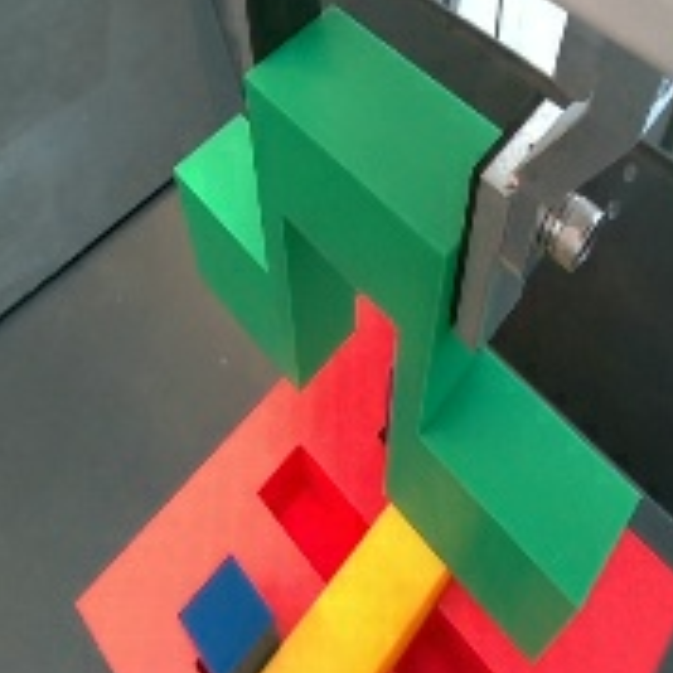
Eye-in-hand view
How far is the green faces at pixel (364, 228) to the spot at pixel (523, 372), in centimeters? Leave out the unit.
32.9
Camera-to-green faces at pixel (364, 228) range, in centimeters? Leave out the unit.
13.2
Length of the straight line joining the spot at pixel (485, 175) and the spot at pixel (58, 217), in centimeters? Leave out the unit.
45.0
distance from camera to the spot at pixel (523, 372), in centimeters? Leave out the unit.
43.1
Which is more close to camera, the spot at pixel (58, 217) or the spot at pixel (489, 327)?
spot at pixel (489, 327)
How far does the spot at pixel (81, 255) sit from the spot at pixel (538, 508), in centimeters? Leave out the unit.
43.4
